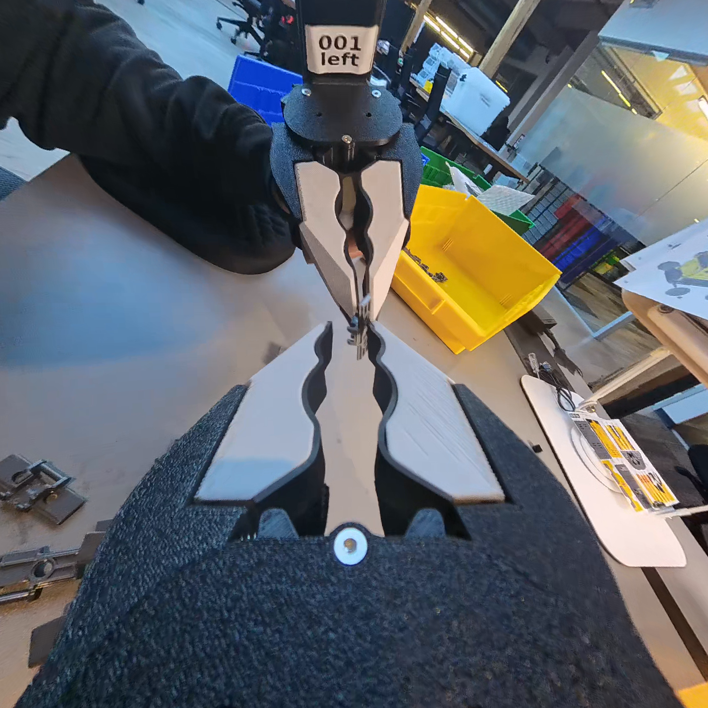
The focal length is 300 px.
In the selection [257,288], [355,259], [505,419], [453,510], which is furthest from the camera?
[355,259]

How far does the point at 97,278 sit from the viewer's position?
8.15 inches

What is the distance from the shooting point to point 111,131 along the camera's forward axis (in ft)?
0.815

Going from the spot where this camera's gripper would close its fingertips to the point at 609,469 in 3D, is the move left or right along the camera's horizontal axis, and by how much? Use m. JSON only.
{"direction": "right", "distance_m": 0.311}

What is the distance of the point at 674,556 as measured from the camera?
329mm

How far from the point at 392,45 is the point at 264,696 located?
613.9 centimetres

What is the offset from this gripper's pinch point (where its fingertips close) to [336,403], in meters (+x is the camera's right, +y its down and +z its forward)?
(-0.014, 0.055, 0.089)

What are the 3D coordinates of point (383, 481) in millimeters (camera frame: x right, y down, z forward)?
(8, 33, 76)

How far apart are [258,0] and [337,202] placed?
4.999 meters

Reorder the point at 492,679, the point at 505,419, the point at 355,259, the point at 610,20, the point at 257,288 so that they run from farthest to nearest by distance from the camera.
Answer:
the point at 610,20, the point at 355,259, the point at 505,419, the point at 257,288, the point at 492,679

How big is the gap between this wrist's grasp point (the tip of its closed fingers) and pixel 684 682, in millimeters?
391

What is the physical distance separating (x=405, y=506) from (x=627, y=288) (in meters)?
0.403

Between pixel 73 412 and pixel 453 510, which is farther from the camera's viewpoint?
pixel 73 412

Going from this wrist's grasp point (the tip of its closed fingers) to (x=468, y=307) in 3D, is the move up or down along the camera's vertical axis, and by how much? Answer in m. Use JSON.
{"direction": "up", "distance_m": 0.061}

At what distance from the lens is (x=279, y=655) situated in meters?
0.040

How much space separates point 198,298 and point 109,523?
0.529 feet

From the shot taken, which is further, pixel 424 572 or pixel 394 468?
pixel 394 468

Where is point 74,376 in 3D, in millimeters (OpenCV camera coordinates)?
(-156, 13, 166)

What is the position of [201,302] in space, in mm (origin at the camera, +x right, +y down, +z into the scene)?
(-122, -41, 238)

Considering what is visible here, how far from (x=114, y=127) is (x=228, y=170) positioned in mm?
95

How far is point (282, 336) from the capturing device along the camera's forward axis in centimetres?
25.7

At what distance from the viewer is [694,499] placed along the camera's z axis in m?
1.485

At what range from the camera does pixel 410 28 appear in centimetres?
455.6

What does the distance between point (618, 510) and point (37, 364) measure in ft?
1.722

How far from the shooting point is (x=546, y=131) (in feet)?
15.915

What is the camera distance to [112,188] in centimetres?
25.6
